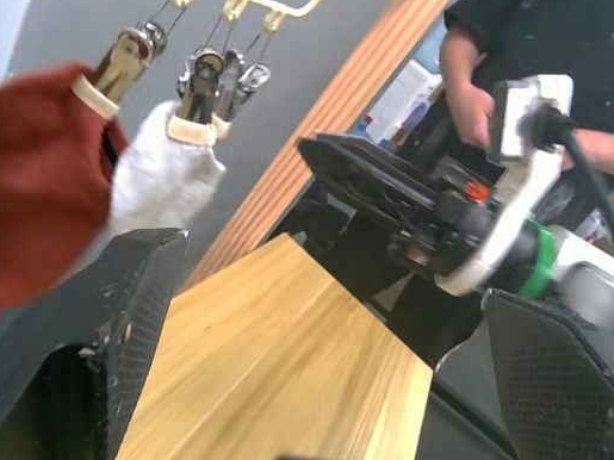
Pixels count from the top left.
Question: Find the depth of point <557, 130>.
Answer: 7.9 inches

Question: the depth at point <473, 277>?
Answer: 8.6 inches

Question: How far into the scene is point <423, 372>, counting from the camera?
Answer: 21.3 inches

